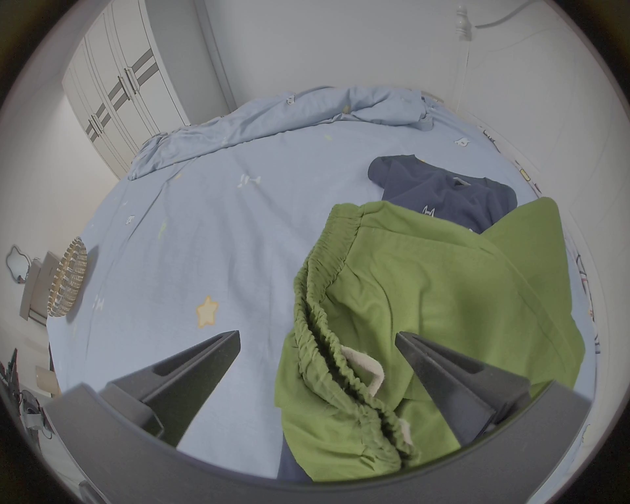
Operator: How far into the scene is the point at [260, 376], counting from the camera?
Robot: 127 millimetres.
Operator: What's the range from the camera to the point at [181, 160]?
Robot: 463 millimetres.
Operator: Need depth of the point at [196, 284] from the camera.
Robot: 186 millimetres.
